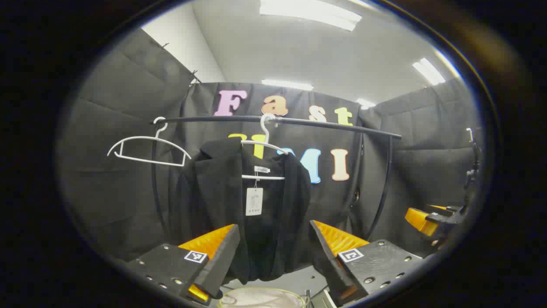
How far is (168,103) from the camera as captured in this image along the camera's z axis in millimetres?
914

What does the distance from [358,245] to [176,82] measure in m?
1.595

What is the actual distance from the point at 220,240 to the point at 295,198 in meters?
0.344

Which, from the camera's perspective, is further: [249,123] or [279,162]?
[249,123]

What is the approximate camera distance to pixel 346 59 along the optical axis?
1823mm

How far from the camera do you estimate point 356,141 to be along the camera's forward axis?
0.962 metres

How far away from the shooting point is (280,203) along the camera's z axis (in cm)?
42.4

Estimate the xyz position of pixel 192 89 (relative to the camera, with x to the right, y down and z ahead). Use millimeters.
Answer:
(-864, -780, 1163)

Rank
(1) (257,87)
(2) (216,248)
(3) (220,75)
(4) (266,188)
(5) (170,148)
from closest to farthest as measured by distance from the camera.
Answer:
(2) (216,248)
(4) (266,188)
(5) (170,148)
(1) (257,87)
(3) (220,75)

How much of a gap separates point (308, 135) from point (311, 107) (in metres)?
0.284

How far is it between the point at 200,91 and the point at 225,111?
1.416 ft

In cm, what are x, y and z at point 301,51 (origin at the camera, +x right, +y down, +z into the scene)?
(53.3, -220.0, 195.1)

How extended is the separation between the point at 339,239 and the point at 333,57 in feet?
10.031

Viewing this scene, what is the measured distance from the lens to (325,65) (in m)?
2.191

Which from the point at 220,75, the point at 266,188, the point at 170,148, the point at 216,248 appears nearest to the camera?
the point at 216,248

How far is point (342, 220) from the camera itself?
101.2 centimetres

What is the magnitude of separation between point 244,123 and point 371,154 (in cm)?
107.1

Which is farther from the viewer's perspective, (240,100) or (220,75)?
(220,75)

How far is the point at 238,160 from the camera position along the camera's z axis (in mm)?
296

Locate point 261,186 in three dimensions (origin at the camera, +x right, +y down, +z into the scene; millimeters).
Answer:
(-35, 108, 401)

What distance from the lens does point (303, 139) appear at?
110.7 centimetres

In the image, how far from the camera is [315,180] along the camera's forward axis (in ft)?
3.460

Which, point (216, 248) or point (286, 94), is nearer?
point (216, 248)
